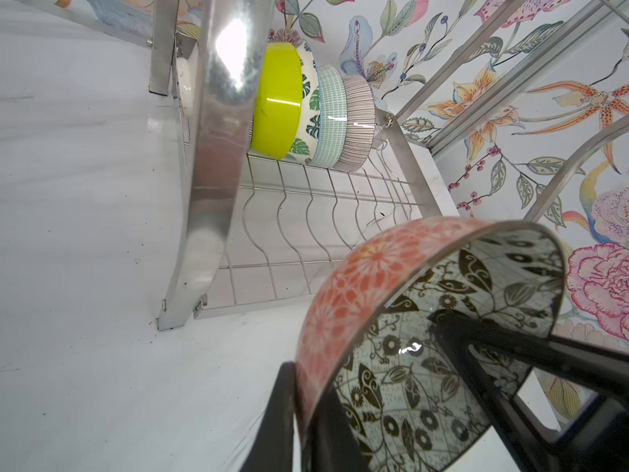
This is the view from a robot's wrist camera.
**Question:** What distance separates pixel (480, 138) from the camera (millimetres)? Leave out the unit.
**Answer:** 652

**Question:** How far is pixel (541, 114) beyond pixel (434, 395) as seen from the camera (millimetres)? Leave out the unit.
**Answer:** 415

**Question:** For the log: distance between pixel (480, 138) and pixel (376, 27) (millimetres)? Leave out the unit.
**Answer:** 375

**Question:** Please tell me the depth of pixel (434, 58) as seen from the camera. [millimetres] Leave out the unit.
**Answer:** 524

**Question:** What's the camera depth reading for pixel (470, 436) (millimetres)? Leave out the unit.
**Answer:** 138

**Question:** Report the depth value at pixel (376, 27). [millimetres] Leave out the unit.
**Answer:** 448

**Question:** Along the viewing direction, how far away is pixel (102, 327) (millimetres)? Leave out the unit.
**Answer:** 198

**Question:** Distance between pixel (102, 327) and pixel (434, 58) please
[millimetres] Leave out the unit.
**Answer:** 647

